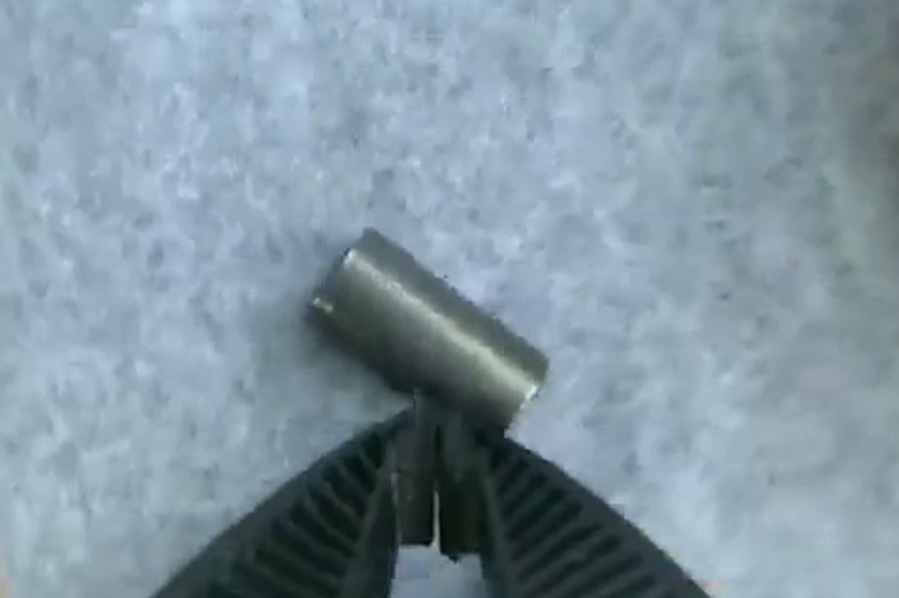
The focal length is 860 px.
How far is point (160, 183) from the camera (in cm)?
13.2
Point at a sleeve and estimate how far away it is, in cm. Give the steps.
Position in the image: (425, 330)
Edges: (331, 267), (519, 408)
Size in the image = √((519 − 331)² + (408 − 267)²) = 235 px
Physical size ≈ 3.4 cm
Depth = focal length × physical size / size in the image = 860 × 3.4 / 235 = 12.4 cm
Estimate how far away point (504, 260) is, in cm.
13.6
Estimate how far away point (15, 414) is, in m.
0.130
